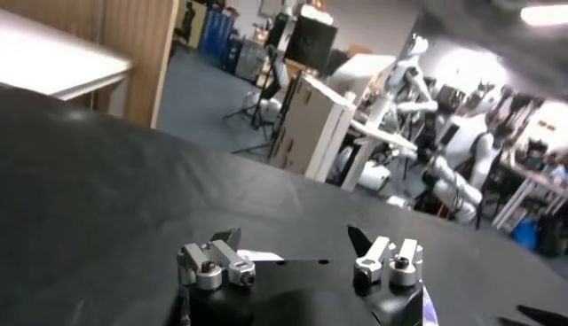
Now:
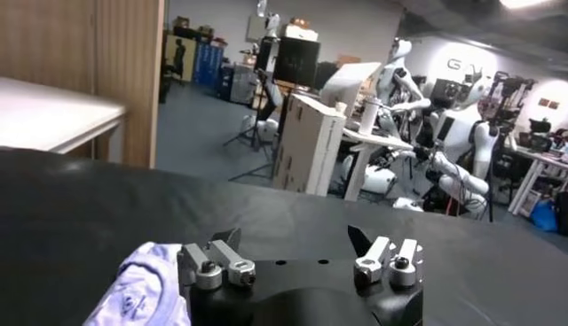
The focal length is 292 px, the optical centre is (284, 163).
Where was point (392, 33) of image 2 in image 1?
[408, 29]
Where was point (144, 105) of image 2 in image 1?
[152, 64]
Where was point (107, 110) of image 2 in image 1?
[113, 62]
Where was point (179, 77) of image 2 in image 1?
[185, 42]
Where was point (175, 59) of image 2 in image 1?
[183, 23]
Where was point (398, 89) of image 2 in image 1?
[407, 87]
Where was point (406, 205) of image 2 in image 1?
[396, 205]
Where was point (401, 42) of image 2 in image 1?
[418, 40]
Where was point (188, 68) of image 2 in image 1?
[196, 34]
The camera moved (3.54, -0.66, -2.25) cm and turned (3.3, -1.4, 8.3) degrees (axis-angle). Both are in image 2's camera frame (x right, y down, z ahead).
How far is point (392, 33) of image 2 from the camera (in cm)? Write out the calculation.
In image 1: (408, 29)
Lens distortion: small
Corrected for the turn = (408, 29) rotated by (-3.3, 1.4, -8.3) degrees = (394, 31)
Parallax in x = 394 - 392 = 2 px, too small to triangulate
Depth ≈ 679.9 cm
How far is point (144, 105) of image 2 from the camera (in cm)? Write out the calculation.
In image 1: (152, 64)
Lens distortion: small
Corrected for the turn = (152, 64) rotated by (-3.3, 1.4, -8.3) degrees = (151, 102)
Parallax in x = 151 - 144 = 7 px, too small to triangulate
Depth ≈ 101.9 cm
